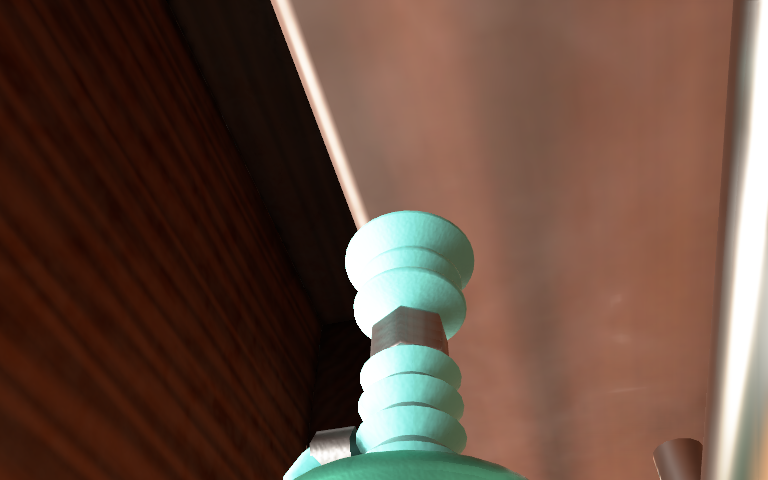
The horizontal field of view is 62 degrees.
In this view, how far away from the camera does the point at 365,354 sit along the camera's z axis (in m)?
1.536

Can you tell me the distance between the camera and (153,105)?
3.359 ft

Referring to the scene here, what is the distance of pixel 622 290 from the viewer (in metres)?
0.182

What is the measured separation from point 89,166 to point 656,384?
31.14 inches

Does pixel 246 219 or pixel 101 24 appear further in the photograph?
pixel 246 219

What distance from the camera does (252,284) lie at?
50.11 inches

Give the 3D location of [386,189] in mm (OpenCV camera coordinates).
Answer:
(1, -13, 161)

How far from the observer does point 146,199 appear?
0.949 m

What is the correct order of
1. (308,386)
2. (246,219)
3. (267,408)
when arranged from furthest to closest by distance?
(308,386) → (246,219) → (267,408)

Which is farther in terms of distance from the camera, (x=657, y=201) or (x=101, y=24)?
(x=101, y=24)

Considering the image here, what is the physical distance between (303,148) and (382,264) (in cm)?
123.3

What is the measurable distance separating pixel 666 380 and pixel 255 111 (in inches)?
45.53

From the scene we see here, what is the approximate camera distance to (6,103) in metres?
0.705

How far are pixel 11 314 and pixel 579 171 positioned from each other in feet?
2.171

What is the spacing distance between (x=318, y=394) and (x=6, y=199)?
3.049 ft

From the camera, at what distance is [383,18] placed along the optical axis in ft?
0.440

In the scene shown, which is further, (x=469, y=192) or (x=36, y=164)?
(x=36, y=164)

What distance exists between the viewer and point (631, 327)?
191mm

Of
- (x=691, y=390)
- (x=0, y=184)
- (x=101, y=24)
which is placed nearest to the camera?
(x=691, y=390)

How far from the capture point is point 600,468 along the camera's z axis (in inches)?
9.41

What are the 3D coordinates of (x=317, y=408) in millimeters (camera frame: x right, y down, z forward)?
(-150, 380, 1450)

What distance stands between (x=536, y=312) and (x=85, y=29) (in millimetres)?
883

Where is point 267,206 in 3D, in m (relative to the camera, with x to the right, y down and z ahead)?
(-0.257, -0.074, 1.417)
